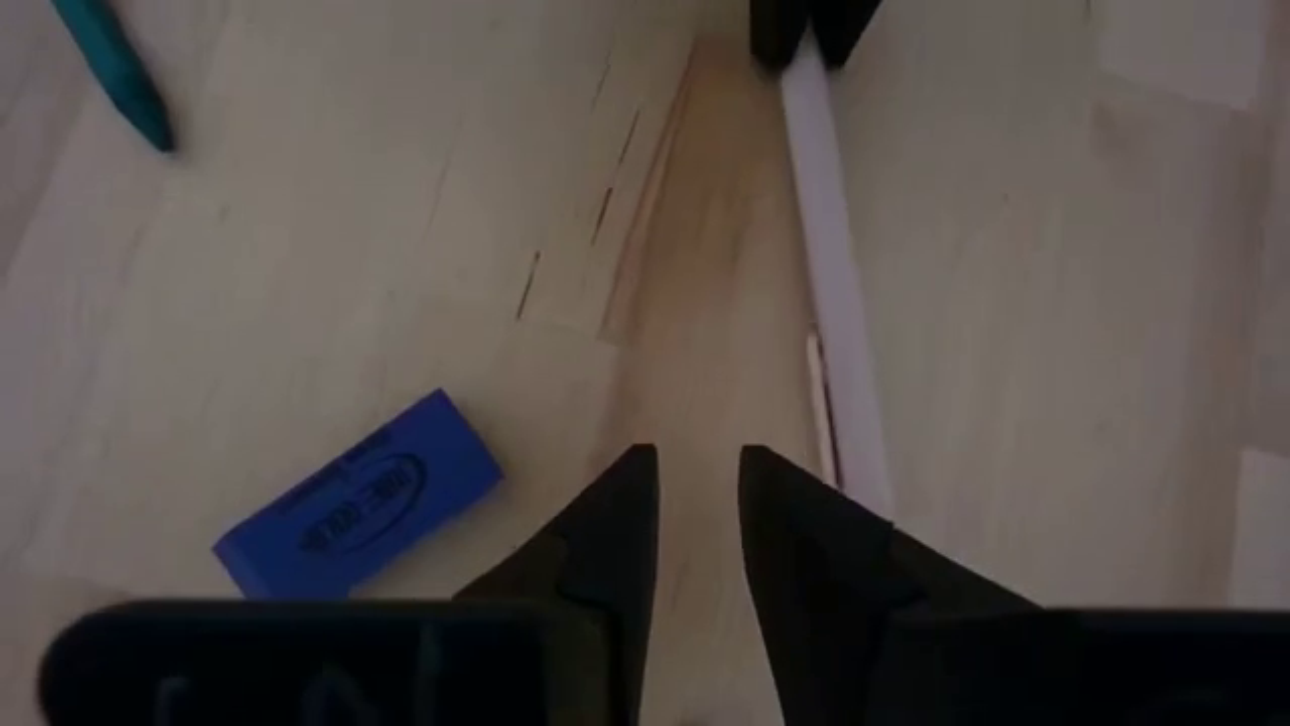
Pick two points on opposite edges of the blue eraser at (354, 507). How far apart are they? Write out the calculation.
Physical span ≈ 2.0 cm
Edges: (327, 466), (390, 559)
Apparent span = √((390 - 327)² + (559 - 466)²) = 112 px
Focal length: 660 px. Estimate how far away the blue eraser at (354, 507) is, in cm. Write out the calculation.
Depth = focal length · physical span / apparent span = 660 · 2.0 / 112 = 11.8 cm
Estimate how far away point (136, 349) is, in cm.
12.1
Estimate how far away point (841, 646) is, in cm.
6.6
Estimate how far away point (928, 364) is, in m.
0.138
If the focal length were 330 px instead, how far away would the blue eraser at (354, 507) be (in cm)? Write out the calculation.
Depth = focal length · physical span / apparent span = 330 · 2.0 / 112 = 5.9 cm
